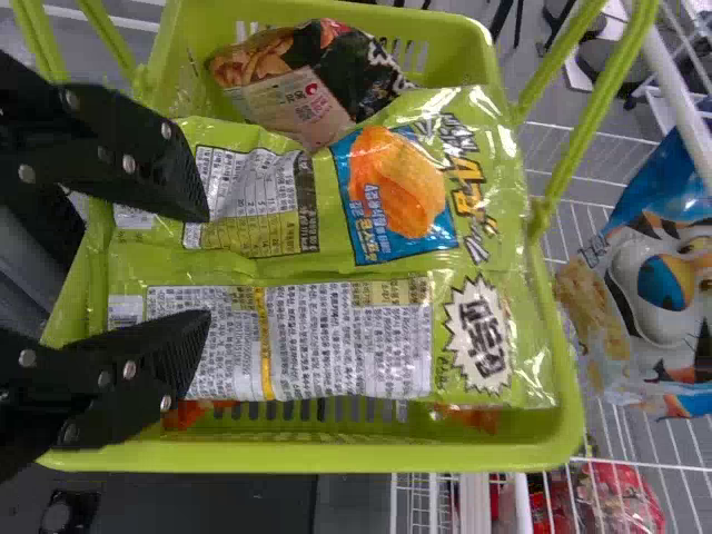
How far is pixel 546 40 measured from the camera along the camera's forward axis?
2.05 m

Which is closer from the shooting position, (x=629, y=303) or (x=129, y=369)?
(x=129, y=369)

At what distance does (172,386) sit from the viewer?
5.86 inches

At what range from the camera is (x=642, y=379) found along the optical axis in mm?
406

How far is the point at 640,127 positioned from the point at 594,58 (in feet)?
1.33

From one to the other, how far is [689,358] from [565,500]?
23.4 centimetres

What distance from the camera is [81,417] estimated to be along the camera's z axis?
0.369 feet

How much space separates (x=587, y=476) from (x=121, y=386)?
518 millimetres

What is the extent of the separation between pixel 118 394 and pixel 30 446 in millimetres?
22

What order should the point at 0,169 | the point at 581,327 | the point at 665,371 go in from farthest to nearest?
the point at 581,327 → the point at 665,371 → the point at 0,169

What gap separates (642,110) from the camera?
186.5 cm

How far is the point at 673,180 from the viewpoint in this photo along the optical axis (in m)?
0.40

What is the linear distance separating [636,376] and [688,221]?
5.88 inches

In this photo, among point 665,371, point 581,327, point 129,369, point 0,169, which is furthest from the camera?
point 581,327

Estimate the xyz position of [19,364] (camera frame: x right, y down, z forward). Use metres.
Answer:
(-0.076, 0.022, 0.096)

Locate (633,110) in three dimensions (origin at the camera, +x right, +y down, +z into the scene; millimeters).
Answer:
(1190, -674, 1897)

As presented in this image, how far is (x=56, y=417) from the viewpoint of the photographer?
0.11m

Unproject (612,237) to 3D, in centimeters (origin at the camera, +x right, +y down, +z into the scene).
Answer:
(26.1, -2.8, 45.2)

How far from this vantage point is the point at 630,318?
1.365 feet

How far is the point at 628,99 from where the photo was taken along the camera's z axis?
187.4 cm

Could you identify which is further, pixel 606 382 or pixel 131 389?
pixel 606 382

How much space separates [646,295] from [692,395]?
0.10 meters
